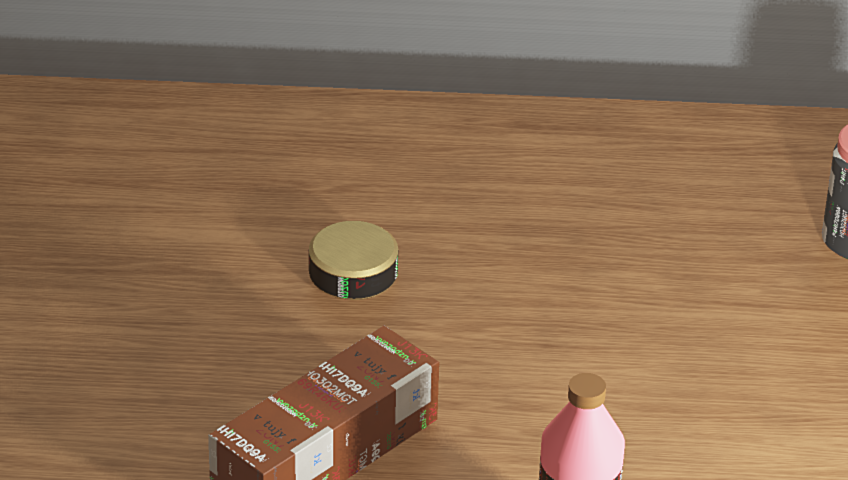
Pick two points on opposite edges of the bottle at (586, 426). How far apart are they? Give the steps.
Physical size ≈ 5.6 cm
Edge pixels: (547, 426), (616, 426)
Size in pixels = 616 - 547 = 69 px
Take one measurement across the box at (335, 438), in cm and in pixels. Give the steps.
Physical size ≈ 9.6 cm
Edge pixels: (298, 379), (356, 471)
Size in pixels = sqrt((356 - 298)^2 + (471 - 379)^2) = 109 px
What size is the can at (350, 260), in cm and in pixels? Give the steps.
Physical size ≈ 8.3 cm
Edge pixels: (309, 260), (397, 260)
Size in pixels = 397 - 309 = 88 px
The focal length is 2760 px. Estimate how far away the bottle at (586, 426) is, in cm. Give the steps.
Depth = focal length * physical size / size in pixels = 2760 * 5.6 / 69 = 224.0 cm
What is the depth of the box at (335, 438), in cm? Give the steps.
Depth = focal length * physical size / size in pixels = 2760 * 9.6 / 109 = 243.1 cm
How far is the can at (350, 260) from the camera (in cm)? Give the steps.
Depth = focal length * physical size / size in pixels = 2760 * 8.3 / 88 = 260.3 cm
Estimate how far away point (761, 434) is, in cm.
247.4
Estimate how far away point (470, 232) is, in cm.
269.3
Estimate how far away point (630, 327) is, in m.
2.59
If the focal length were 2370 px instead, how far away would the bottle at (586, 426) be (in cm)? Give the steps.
Depth = focal length * physical size / size in pixels = 2370 * 5.6 / 69 = 192.3 cm
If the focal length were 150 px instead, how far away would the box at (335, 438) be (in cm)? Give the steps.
Depth = focal length * physical size / size in pixels = 150 * 9.6 / 109 = 13.2 cm
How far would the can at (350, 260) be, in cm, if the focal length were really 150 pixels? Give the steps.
Depth = focal length * physical size / size in pixels = 150 * 8.3 / 88 = 14.1 cm
